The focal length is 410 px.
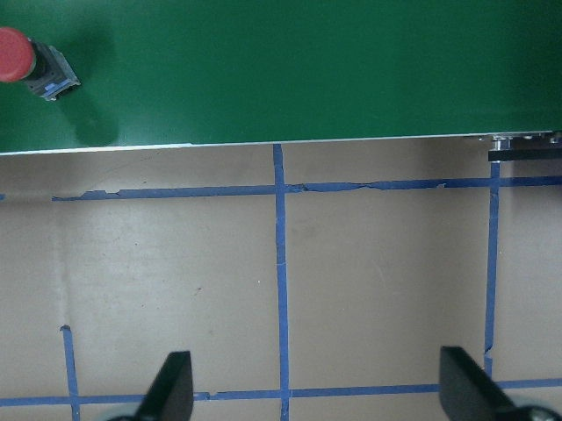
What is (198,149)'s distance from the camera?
44.2 centimetres

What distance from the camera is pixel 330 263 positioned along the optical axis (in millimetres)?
459

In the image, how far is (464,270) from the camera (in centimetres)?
46.1

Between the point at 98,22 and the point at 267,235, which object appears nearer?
the point at 98,22

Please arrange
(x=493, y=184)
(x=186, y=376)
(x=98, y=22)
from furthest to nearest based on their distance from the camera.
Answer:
(x=493, y=184) → (x=98, y=22) → (x=186, y=376)

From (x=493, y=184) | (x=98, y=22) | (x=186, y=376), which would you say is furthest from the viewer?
(x=493, y=184)

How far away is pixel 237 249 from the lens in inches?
17.97

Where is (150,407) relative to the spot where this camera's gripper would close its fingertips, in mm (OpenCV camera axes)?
(-48, -4, -50)

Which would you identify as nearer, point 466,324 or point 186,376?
point 186,376

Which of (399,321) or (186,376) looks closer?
(186,376)

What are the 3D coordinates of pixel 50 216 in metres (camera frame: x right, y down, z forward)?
(-0.256, 0.006, 0.450)

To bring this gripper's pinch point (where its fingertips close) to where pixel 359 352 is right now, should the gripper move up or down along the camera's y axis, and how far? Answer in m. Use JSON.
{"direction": "down", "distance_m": 0.106}

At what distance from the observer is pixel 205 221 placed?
1.483ft

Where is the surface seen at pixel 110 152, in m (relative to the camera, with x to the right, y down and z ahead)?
(-0.186, -0.063, 0.441)

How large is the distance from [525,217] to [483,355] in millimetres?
168

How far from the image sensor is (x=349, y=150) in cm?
44.3

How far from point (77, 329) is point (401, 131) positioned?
0.412 meters

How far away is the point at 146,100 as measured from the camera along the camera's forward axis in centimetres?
36.6

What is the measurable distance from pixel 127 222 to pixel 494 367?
0.454 meters

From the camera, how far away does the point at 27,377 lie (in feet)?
1.552

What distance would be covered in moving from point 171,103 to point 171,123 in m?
0.017

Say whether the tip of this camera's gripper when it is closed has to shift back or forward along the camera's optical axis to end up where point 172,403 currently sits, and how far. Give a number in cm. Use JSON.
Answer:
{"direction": "back", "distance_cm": 3.9}

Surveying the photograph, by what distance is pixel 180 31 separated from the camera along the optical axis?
0.359 m

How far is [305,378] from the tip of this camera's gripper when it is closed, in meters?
0.345

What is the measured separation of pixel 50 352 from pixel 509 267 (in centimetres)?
53.4

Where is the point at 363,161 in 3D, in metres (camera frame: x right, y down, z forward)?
(0.088, -0.053, 0.445)

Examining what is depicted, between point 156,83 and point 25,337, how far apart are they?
13.12 inches
